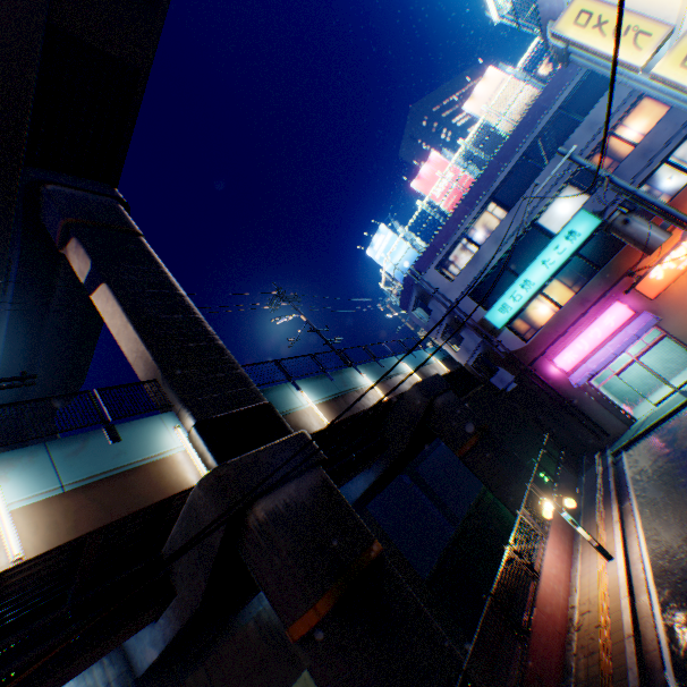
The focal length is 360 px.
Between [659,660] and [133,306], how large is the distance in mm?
17130

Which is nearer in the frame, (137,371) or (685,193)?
(137,371)

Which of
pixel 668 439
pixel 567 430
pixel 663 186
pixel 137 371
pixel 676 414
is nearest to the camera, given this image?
pixel 137 371

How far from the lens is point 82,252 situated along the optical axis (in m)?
14.3

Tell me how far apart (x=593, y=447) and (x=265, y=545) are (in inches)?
784

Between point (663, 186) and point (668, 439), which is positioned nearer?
point (668, 439)

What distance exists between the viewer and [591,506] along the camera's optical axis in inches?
609

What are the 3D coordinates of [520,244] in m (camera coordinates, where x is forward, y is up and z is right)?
(22.38, 6.14, 10.95)

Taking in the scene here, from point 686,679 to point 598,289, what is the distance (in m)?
17.6

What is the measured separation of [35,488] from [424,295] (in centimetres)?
2244

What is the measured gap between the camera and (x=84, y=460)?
29.2 ft

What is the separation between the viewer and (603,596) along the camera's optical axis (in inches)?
401

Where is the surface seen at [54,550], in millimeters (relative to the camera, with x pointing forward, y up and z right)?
(7502, -4272, -5963)

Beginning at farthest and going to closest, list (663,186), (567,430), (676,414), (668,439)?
(567,430) → (663,186) → (676,414) → (668,439)

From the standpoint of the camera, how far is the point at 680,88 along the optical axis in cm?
844

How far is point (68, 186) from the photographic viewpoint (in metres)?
16.6

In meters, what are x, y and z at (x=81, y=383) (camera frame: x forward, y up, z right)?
(24.06, -2.66, -17.45)

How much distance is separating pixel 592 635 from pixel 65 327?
25295mm

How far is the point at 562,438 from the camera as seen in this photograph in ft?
75.4

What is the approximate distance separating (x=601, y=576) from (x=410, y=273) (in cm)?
1934

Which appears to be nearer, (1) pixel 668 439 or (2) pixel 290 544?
(2) pixel 290 544

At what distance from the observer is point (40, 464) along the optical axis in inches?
328

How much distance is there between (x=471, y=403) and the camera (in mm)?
51633
